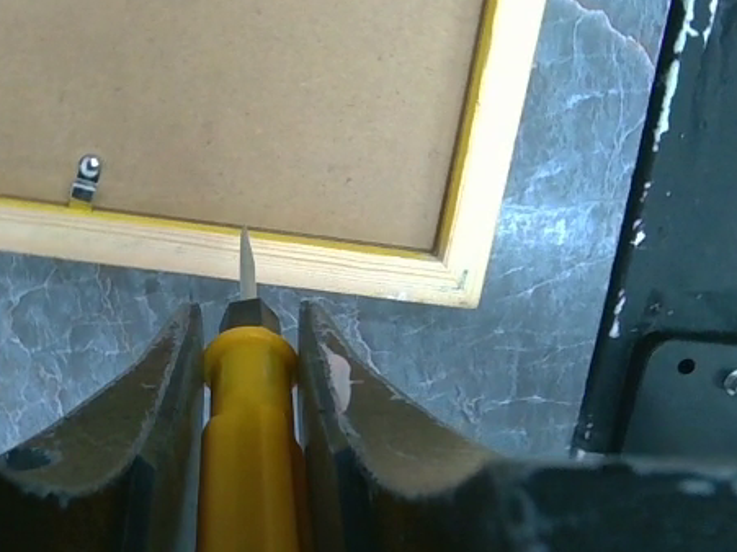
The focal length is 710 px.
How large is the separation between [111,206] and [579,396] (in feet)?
0.61

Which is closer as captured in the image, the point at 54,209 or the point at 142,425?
the point at 142,425

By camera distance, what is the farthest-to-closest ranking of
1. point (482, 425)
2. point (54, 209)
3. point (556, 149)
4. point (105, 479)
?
point (482, 425), point (556, 149), point (54, 209), point (105, 479)

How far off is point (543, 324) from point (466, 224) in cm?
6.0

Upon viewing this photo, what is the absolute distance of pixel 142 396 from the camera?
0.306ft

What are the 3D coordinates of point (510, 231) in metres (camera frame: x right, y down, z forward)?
(0.049, -0.016, 0.259)

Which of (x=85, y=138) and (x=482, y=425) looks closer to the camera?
(x=85, y=138)

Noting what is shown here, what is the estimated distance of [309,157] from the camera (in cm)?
23.0

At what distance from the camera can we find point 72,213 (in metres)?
0.22

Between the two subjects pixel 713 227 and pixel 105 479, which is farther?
pixel 713 227

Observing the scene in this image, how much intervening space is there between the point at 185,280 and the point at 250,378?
0.445ft

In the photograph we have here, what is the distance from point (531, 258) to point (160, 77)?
0.14 metres

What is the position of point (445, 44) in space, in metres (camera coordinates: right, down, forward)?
(0.024, -0.073, 0.226)

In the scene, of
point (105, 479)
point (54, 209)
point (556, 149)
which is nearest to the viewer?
point (105, 479)

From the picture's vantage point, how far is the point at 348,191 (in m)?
0.24

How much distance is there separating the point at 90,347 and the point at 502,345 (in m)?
0.15

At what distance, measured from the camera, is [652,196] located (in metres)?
0.26

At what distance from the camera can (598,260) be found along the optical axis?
26.8 centimetres

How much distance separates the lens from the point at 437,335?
10.54 inches

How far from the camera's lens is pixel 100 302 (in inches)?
9.59

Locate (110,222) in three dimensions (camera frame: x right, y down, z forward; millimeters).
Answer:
(-83, -17, 218)

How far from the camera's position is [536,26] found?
0.721ft

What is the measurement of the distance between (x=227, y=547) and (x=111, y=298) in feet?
0.56
